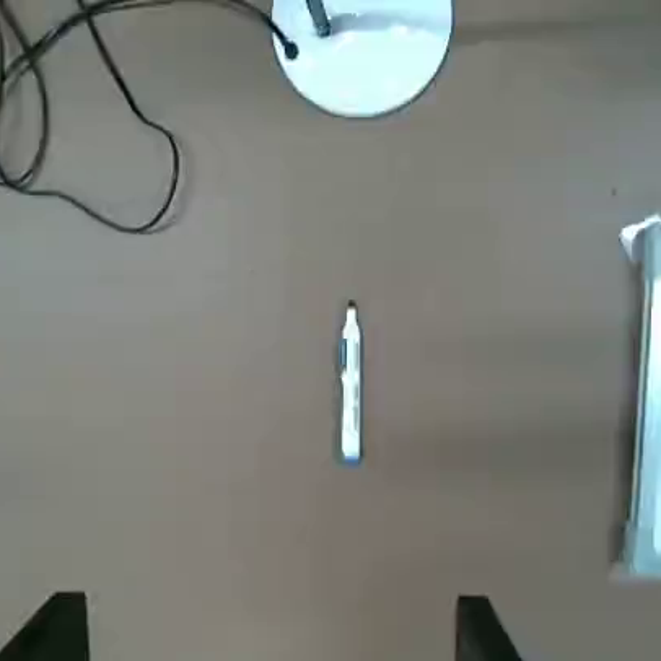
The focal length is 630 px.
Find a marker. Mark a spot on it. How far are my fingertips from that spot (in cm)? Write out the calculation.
Where the fingertips would meet: at (275, 604), depth ~ 15.6 cm
Marker: at (347, 391), depth ~ 53.8 cm
Ahead = object depth - fingertip depth = 53.8 - 15.6 = 38.2 cm
Right of the fingertips ~ 4.1 cm
Down from the fingertips ~ -5.8 cm
Distance = sqrt(ahead**2 + right**2 + down**2) = sqrt(38.2**2 + 4.1**2 + (-5.8)**2) = 38.9 cm
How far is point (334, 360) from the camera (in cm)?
53.6
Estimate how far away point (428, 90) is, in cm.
49.9
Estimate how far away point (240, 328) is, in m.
0.536
